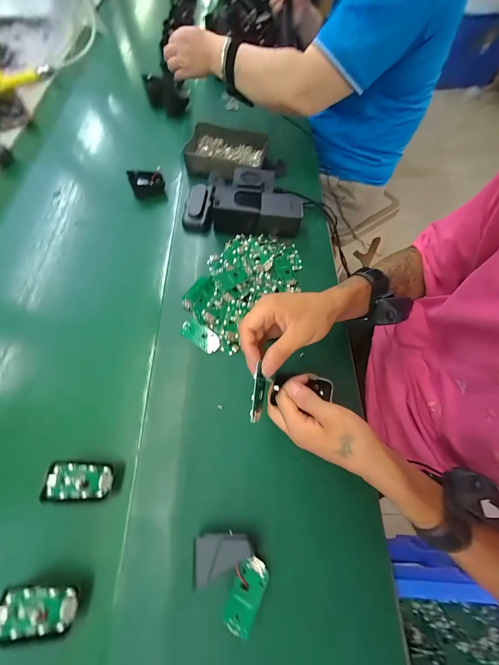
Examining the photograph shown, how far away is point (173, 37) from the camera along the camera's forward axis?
51.2 cm

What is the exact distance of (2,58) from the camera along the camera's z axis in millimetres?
792

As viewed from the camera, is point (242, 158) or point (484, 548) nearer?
point (484, 548)

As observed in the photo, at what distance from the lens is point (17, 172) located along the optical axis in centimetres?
61.5

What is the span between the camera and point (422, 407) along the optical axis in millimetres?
389

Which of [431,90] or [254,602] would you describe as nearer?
[254,602]

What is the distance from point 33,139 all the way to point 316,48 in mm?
697

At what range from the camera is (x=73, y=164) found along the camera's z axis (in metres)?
1.329

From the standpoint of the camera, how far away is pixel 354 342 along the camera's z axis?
540mm

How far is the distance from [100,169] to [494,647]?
6.826 ft

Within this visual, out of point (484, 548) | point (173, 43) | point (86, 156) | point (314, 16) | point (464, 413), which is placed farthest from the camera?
point (86, 156)

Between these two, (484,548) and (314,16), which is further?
(314,16)

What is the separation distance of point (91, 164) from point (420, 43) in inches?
58.57

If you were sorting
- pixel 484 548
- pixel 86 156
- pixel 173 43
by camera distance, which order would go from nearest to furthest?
pixel 484 548
pixel 173 43
pixel 86 156

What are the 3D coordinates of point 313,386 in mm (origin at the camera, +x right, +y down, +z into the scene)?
(76, 64, 301)

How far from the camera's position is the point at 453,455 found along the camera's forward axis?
32.7 cm

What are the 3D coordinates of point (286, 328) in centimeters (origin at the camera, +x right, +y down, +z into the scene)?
(4.1, -0.4, 28.4)

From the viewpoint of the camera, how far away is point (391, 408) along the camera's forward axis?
0.435 meters

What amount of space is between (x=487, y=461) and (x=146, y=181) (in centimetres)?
68.0

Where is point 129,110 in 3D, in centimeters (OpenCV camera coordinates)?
(-51.2, -95.1, 109.5)

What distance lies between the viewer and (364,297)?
0.333 meters

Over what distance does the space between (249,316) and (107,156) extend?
1.549 m

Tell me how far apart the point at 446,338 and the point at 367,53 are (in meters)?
0.533
